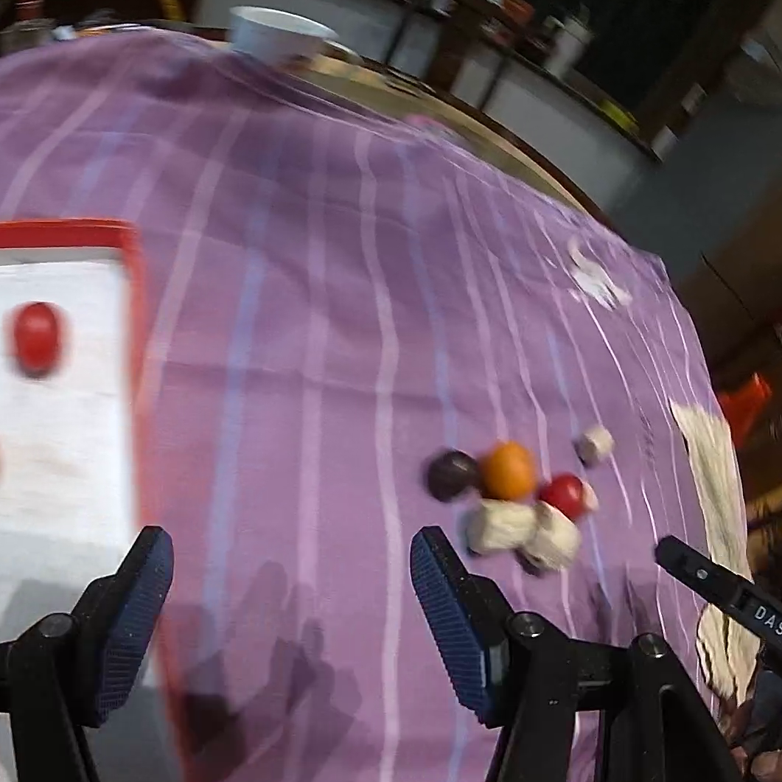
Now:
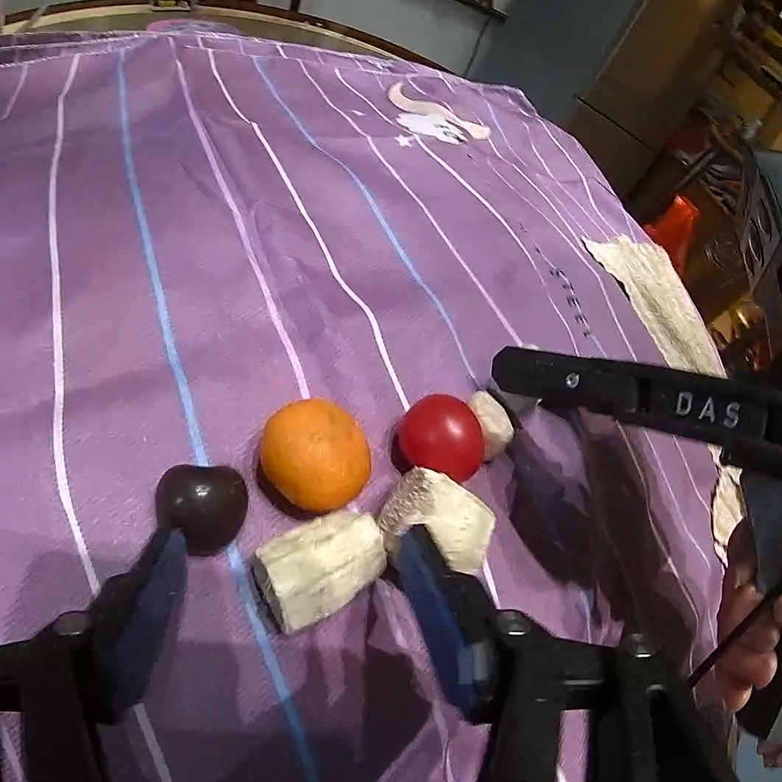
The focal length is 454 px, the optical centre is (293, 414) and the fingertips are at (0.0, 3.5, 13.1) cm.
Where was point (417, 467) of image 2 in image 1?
[545, 503]
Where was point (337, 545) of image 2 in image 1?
[519, 515]
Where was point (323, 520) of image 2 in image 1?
[507, 502]
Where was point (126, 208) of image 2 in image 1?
[416, 288]
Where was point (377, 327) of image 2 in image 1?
[541, 419]
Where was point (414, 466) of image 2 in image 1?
[543, 501]
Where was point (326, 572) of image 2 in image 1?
[511, 526]
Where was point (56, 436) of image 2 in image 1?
[381, 413]
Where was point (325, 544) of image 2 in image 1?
[515, 512]
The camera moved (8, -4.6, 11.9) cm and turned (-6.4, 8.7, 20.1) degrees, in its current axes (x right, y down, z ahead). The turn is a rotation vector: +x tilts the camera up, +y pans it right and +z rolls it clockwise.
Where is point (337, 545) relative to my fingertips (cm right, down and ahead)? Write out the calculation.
Match in image 1: (519, 515)
Lens distortion: noticeable, but triangulation still works here
Corrected for the turn = (519, 515) rotated by (6.4, -8.7, -20.1) degrees = (449, 393)
Parallax in y = 393 − 545 = -152 px
Pixels from centre = 393 − 414 = -21 px
Depth = (focal length × move down − pixels from centre × move ahead) ÷ parallax = (454 × (-4.6) − (-21) × 11.9) ÷ (-152) = (-2088.4 − (-249.9)) ÷ (-152) = -1838.5 ÷ (-152) = 12.1 cm
Right of the camera = (x − centre x) × depth ÷ focal length = (337 − 293) × 12.1 ÷ 454 = 1.2 cm
Down from the camera = (y − centre y) × depth ÷ focal length = (545 − 414) × 12.1 ÷ 454 = 3.5 cm
Offset = (right, down, depth) − fingertips = (1.2, 3.5, 12.1) − (0.0, 3.5, 13.1) = (1.2, 0.0, -1.0) cm
Between the fingers? yes
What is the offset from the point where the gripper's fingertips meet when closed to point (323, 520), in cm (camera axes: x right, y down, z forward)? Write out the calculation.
Match in image 1: (507, 502)
Lens distortion: noticeable, but triangulation still works here
Corrected for the turn = (507, 502) rotated by (6.4, -8.7, -20.1) degrees = (435, 386)
Parallax in y = 386 − 520 = -134 px
Pixels from centre = 386 − 414 = -28 px
Depth = (focal length × move down − pixels from centre × move ahead) ÷ parallax = (454 × (-4.6) − (-28) × 11.9) ÷ (-134) = (-2088.4 − (-333.2)) ÷ (-134) = -1755.2 ÷ (-134) = 13.1 cm
Right of the camera = (x − centre x) × depth ÷ focal length = (323 − 293) × 13.1 ÷ 454 = 0.9 cm
Down from the camera = (y − centre y) × depth ÷ focal length = (520 − 414) × 13.1 ÷ 454 = 3.1 cm
Offset = (right, down, depth) − fingertips = (0.9, 3.1, 13.1) − (0.0, 3.5, 13.1) = (0.9, -0.4, 0.0) cm
Between the fingers? yes
